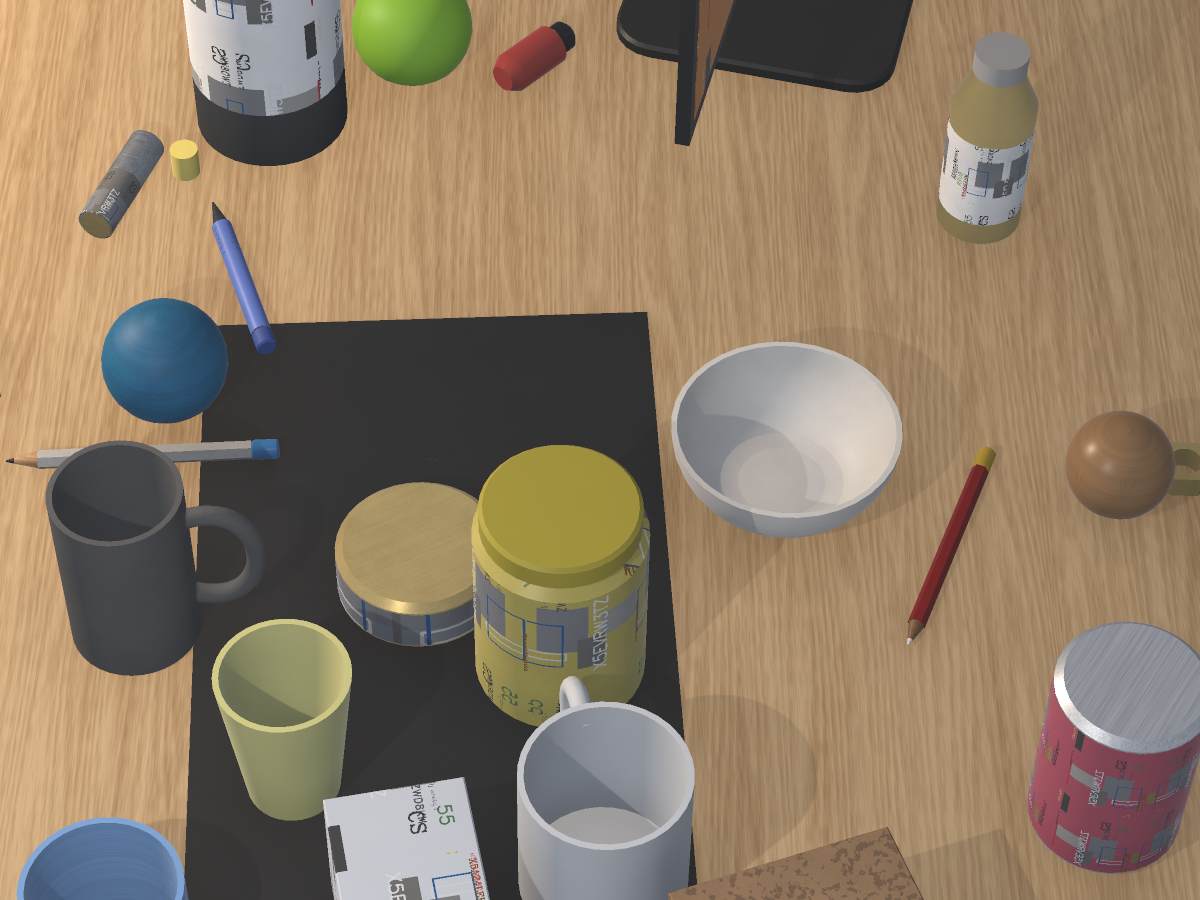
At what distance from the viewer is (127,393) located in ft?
5.23

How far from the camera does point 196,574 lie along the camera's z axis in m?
1.57

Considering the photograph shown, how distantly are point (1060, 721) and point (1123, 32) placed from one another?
1.947ft

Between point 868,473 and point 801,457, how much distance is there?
0.136ft

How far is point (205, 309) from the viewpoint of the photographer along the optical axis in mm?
1691

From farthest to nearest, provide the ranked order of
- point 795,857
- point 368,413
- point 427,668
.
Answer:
1. point 368,413
2. point 427,668
3. point 795,857

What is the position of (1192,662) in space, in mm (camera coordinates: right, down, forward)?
(273, 98, 1407)

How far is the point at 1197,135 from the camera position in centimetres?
179.0

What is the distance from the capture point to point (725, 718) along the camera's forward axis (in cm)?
151.7

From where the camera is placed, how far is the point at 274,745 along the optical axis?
4.622 ft

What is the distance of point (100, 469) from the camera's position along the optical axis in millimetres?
1497

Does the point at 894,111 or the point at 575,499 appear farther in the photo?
the point at 894,111

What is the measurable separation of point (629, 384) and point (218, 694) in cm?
34.4

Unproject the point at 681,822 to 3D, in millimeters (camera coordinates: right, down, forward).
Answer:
(37, 168, 1378)

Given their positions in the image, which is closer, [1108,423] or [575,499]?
[575,499]

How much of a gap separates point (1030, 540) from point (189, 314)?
0.46m

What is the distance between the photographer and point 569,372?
166.0cm
